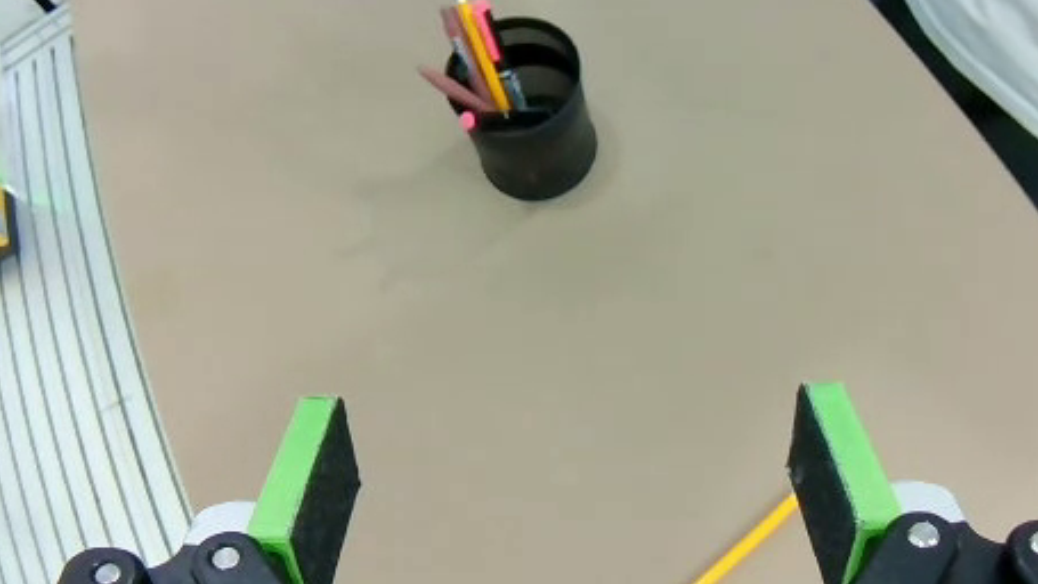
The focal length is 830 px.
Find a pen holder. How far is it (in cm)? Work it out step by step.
Pixel: (537, 153)
Edge pixels: (533, 19), (533, 199)
Size in the image = 199 - 19 = 180 px
Real size ≈ 11.9 cm
Depth = focal length × real size / size in the image = 830 × 11.9 / 180 = 54.9 cm
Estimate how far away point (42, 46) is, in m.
0.881
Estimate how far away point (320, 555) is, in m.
0.113
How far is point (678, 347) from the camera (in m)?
0.505
